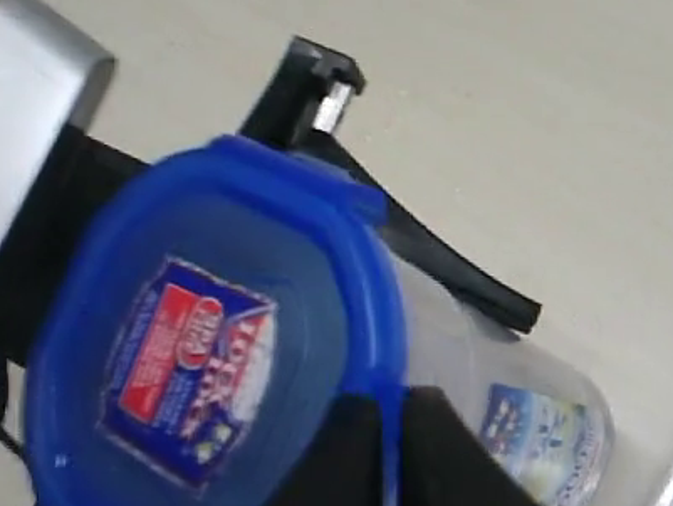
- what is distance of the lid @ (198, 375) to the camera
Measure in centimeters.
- ~14 centimeters
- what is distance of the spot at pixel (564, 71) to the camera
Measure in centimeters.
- ~39 centimeters
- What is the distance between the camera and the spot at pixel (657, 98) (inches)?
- ~15 inches
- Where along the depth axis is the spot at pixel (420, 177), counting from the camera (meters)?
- ~0.40 meters
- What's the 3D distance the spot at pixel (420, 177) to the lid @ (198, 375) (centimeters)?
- ~27 centimeters
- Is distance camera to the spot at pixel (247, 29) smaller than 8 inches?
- no
